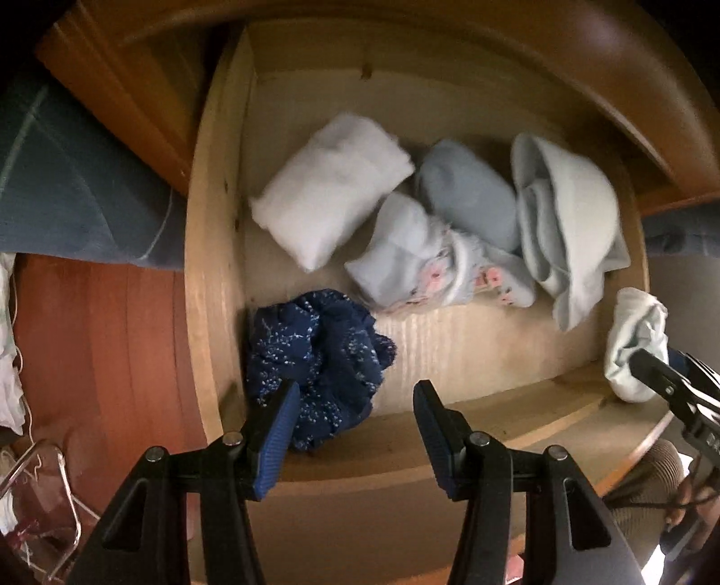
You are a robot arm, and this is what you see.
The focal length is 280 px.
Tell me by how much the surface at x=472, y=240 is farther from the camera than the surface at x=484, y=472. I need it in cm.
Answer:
about 8 centimetres
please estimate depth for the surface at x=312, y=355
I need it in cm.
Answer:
about 14 centimetres
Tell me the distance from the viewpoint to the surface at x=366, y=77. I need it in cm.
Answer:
about 17 centimetres
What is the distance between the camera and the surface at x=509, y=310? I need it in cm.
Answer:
about 20 centimetres
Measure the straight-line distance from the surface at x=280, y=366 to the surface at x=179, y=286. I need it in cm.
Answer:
about 36 centimetres
